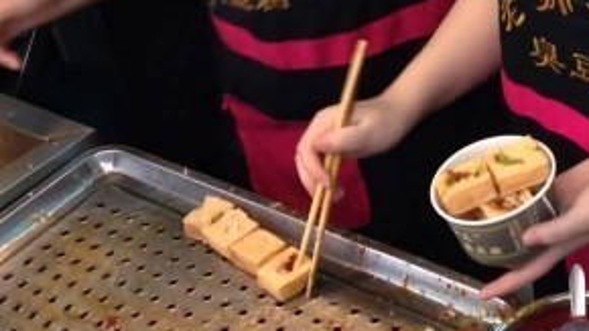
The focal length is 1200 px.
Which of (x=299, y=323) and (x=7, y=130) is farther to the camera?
(x=7, y=130)

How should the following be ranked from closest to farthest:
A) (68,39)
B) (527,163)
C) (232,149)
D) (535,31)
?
(527,163), (535,31), (232,149), (68,39)

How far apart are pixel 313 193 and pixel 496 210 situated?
283 mm

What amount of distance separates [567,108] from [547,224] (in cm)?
28

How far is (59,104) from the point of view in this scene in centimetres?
234

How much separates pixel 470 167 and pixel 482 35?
0.39 m

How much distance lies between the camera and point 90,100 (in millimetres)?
2347

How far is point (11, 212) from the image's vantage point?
1585mm

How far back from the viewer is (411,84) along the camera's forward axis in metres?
1.50

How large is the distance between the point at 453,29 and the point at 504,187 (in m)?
0.43

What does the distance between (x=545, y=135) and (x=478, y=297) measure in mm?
304

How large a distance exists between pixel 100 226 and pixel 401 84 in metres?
0.42

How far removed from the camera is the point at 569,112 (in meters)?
1.41

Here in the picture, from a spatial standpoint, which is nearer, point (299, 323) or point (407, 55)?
point (299, 323)

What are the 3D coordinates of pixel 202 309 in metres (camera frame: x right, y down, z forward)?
(-0.10, 0.16, 1.36)

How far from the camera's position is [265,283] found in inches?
52.8

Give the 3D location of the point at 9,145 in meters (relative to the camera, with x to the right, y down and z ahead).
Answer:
(-0.42, -0.03, 1.80)

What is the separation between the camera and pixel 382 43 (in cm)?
173

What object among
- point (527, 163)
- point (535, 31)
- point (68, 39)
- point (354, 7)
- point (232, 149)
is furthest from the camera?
point (68, 39)

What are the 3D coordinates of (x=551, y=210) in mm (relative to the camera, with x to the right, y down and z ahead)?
(253, 44, 1173)

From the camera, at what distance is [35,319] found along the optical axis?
4.64 feet

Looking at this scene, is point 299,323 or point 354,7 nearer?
point 299,323

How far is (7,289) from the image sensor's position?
4.84ft
